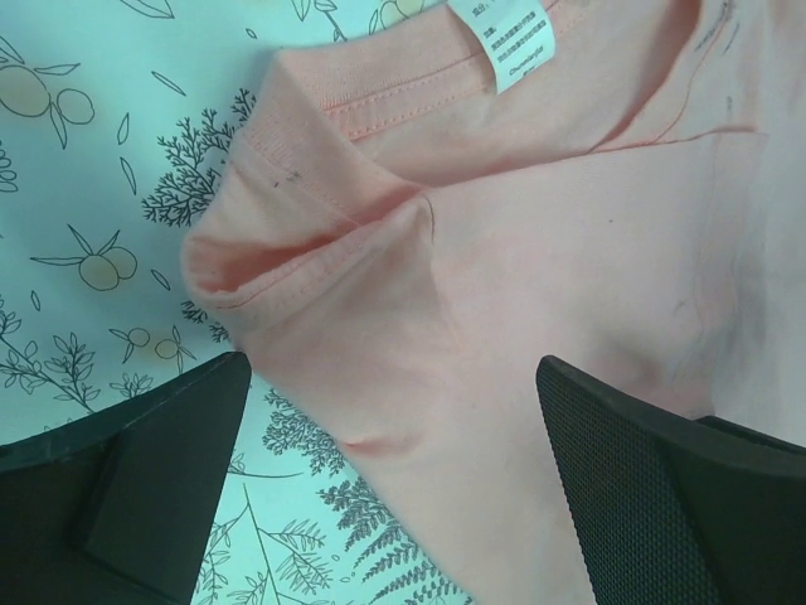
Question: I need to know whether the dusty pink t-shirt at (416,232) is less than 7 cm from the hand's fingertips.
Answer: Yes

